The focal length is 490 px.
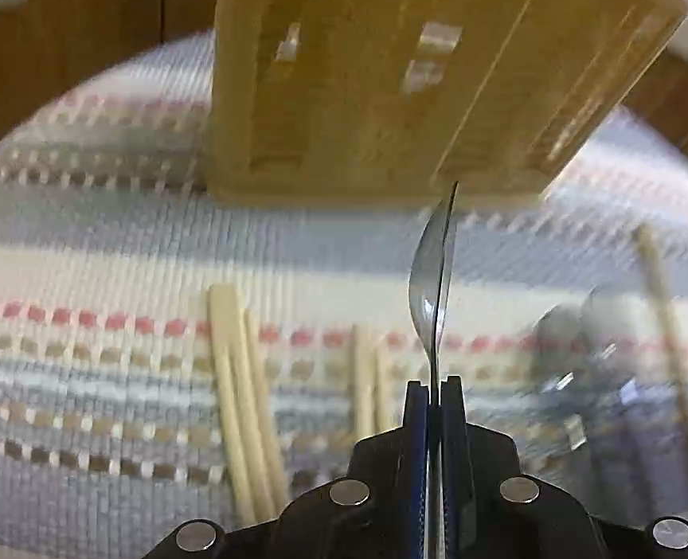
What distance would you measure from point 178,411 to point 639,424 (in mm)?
207

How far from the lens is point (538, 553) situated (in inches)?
2.33

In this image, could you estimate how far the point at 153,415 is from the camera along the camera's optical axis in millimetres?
169

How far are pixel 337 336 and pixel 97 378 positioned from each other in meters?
0.099

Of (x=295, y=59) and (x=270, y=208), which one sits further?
(x=270, y=208)

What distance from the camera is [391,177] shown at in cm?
21.6

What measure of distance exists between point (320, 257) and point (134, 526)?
0.135m

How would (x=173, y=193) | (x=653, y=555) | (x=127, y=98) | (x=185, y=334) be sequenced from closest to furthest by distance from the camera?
(x=653, y=555), (x=185, y=334), (x=173, y=193), (x=127, y=98)

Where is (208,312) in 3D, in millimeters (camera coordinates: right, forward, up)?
(-55, 193, -13)

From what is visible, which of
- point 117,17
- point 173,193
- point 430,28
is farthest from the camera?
point 117,17

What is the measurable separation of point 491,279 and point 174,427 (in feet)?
0.509

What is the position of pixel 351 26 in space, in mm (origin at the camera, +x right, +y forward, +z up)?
(0, 144, 82)

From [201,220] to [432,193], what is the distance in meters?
0.110

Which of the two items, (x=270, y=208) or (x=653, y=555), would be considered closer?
(x=653, y=555)

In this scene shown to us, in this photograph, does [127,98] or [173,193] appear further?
[127,98]

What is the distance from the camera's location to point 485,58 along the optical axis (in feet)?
0.523

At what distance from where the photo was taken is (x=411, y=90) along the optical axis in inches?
6.74

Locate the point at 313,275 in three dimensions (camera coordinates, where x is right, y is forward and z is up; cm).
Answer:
(-1.3, 21.0, 0.2)

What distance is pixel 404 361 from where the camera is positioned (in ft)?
0.648

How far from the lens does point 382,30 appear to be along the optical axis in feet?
0.480

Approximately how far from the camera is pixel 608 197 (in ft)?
0.897

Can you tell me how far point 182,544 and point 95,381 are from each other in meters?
0.124

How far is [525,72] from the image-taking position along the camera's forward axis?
0.549 feet
